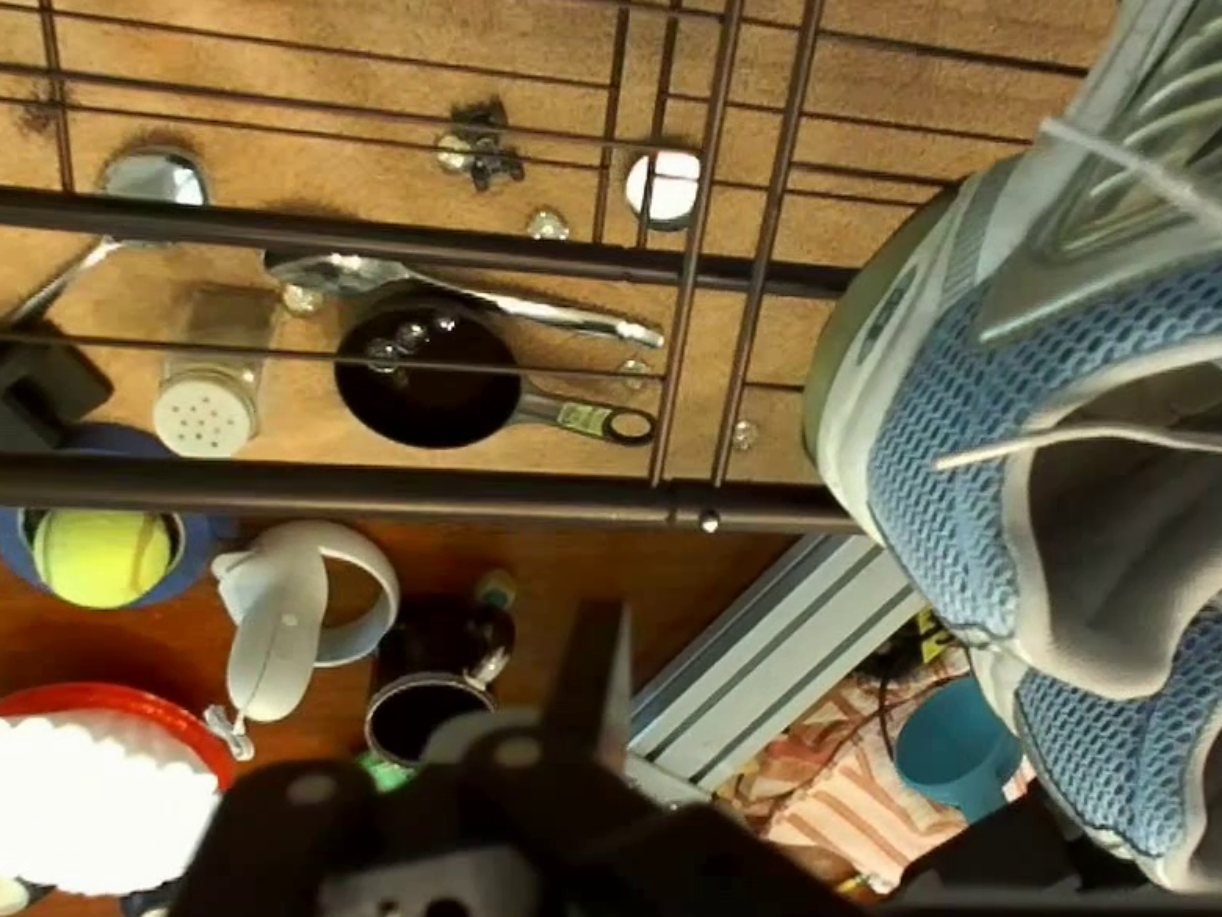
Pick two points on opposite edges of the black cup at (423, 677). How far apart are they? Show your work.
True span ≈ 7.2 cm
Opposite edges: (377, 663), (492, 699)
Span in the image = √((492 - 377)² + (699 - 663)²) = 121 px
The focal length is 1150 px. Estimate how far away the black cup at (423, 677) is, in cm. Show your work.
Distance = focal length · true span / span in the image = 1150 · 7.2 / 121 = 68.4 cm
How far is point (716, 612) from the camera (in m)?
0.762
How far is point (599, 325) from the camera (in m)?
0.614
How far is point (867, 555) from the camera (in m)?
0.702
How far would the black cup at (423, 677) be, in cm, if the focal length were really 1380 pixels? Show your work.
Distance = focal length · true span / span in the image = 1380 · 7.2 / 121 = 82.1 cm
